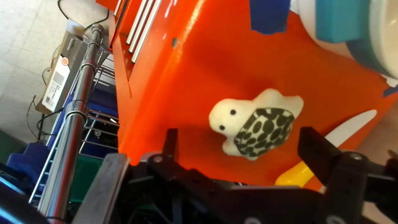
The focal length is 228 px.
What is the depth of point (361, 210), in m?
0.074
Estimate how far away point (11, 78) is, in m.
1.019
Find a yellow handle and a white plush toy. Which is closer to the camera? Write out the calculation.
Yellow handle: pixel (294, 175), depth ~ 23.3 cm
White plush toy: pixel (231, 116), depth ~ 17.1 cm
Compare the depths: 17.1 < 23.3
Answer: white plush toy
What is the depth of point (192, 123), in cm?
17.4
